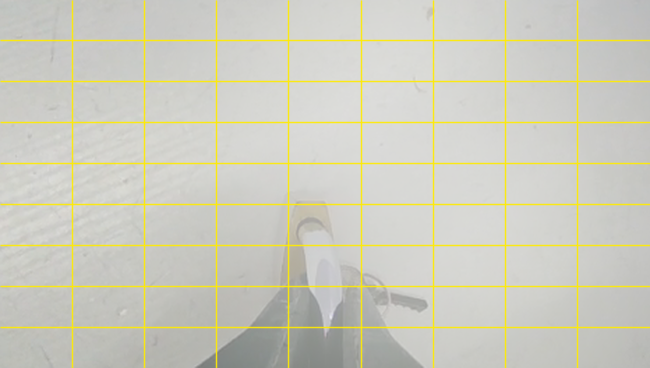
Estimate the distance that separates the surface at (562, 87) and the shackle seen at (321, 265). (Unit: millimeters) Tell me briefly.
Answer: I'd say 163 mm.
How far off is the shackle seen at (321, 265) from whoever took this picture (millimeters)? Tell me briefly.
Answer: Roughly 134 mm from the viewpoint.
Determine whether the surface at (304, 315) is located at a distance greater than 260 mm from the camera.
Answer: no
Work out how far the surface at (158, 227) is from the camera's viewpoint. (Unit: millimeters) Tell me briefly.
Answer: Roughly 217 mm.
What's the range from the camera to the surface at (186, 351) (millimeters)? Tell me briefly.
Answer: Looks like 217 mm.
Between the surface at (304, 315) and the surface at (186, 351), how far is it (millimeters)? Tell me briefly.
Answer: I'd say 116 mm.
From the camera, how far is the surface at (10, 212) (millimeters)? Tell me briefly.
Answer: 207 mm from the camera.
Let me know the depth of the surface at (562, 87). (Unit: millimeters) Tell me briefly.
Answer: 249 mm or so.
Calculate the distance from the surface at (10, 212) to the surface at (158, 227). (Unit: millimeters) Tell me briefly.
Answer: Estimated: 48 mm.
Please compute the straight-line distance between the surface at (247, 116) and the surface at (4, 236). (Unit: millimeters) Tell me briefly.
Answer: Somewhere around 92 mm.
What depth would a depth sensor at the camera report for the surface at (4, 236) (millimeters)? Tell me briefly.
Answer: The camera is 207 mm from the surface at (4, 236).
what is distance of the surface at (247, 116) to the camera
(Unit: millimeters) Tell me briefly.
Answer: 224 mm or so.
